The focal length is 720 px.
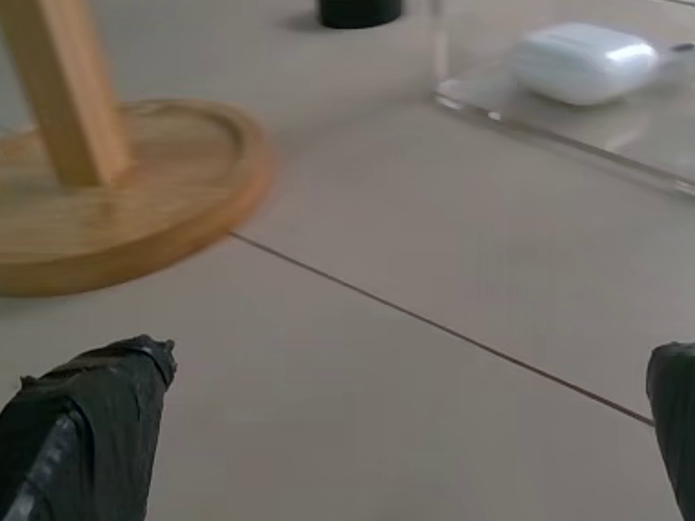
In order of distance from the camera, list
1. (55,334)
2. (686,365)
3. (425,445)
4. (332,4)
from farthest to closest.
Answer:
1. (332,4)
2. (55,334)
3. (425,445)
4. (686,365)

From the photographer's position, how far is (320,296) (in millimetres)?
219

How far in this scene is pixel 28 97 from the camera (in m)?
0.254

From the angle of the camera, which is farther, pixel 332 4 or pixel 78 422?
pixel 332 4

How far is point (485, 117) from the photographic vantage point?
0.315 meters

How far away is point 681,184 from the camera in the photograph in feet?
0.820

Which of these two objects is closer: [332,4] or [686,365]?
[686,365]

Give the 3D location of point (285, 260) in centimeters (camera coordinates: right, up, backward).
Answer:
(-2.1, 0.0, -23.9)

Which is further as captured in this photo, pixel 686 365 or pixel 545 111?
pixel 545 111

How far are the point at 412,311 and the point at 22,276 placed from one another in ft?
0.420

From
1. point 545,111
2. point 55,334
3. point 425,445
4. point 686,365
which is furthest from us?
point 545,111

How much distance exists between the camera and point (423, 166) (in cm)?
28.5

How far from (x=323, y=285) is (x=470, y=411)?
0.071m

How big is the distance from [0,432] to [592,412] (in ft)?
0.442

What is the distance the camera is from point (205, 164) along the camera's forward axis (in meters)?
0.280

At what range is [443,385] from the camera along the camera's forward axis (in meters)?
0.179

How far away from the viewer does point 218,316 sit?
0.716 feet

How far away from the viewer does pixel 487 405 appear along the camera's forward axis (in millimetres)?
172

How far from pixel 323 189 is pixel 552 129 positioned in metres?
0.097

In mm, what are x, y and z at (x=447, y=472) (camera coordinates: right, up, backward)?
(22, -46, -154)

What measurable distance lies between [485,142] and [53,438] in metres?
0.254

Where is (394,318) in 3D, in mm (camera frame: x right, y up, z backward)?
(13, -17, -205)

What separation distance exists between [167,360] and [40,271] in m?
0.149
